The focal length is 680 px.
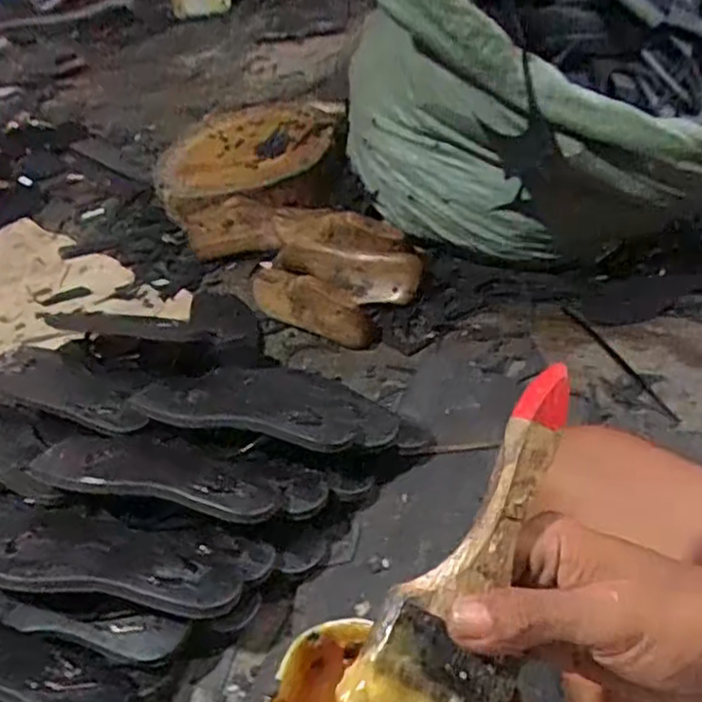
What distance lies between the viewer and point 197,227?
3.592 feet

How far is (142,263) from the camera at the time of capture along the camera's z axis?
1142 millimetres

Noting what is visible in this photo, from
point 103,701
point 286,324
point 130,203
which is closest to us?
point 103,701

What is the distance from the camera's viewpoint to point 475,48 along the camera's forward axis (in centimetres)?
71.5

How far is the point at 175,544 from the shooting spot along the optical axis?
646 mm

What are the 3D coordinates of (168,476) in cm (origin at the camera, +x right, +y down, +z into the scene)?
(-17.4, 12.0, 65.3)

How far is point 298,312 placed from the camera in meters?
0.96

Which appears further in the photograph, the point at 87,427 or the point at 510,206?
the point at 510,206

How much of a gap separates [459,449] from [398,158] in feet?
1.35

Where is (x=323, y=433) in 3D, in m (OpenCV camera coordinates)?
(-0.030, 0.087, 0.722)

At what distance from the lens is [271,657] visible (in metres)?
0.65

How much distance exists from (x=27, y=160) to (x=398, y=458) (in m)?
1.01

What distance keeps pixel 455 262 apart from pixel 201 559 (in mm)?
580

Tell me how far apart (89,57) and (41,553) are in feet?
4.21

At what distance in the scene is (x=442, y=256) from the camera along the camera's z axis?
101.7 centimetres

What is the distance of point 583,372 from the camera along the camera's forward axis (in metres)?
0.84

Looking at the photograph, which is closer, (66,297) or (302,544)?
(302,544)

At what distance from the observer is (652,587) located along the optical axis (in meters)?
0.27

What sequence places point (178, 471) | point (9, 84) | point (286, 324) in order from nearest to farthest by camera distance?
1. point (178, 471)
2. point (286, 324)
3. point (9, 84)

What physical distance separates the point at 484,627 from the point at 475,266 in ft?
2.62

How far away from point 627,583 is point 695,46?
843 millimetres

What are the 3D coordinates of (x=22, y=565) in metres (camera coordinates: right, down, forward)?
(-0.285, 0.186, 0.593)
